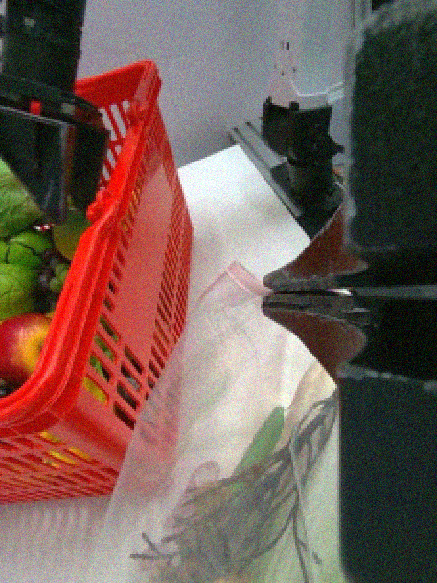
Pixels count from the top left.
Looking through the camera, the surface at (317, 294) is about 10cm away.
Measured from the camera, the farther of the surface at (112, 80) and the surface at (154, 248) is the surface at (112, 80).
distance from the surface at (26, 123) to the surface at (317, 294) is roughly 29cm
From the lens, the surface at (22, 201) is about 46cm away.
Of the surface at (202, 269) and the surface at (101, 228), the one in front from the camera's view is the surface at (101, 228).
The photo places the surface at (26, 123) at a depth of 30cm.
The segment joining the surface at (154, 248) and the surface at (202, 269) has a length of 17cm.
